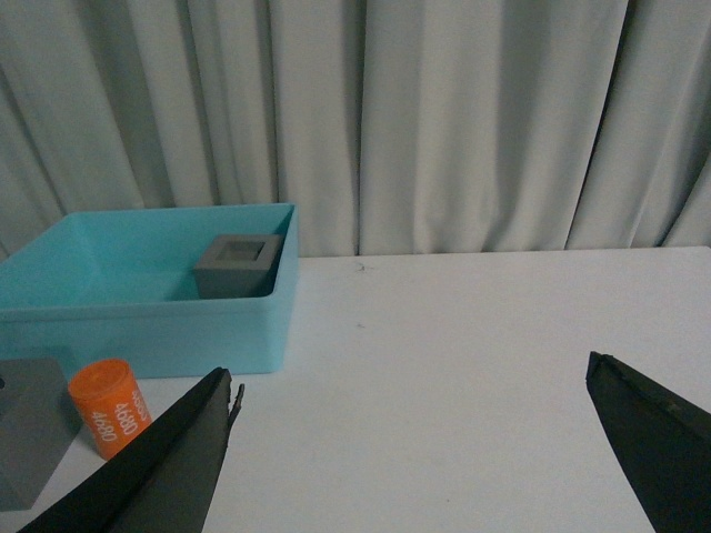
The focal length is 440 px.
Camera distance of the orange cylinder near (x=104, y=393) (centimeters)?
34.8
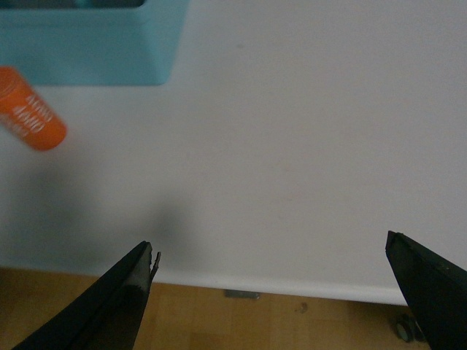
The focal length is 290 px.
Camera distance of the orange cylinder near (x=26, y=116) (centimeters)?
28.5
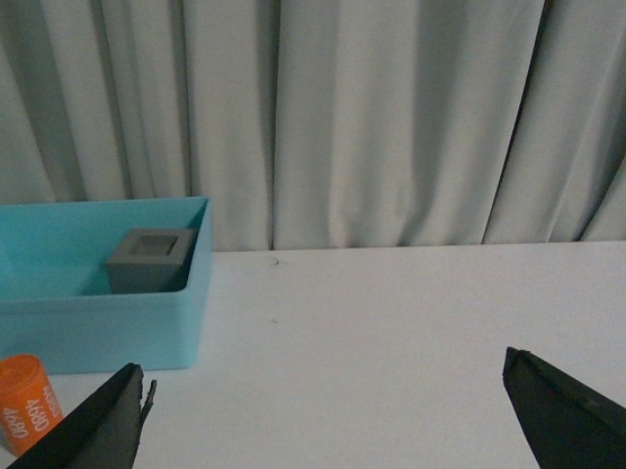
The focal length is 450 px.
Camera distance of the orange cylinder near (x=17, y=390) (centimeters)?
34.8
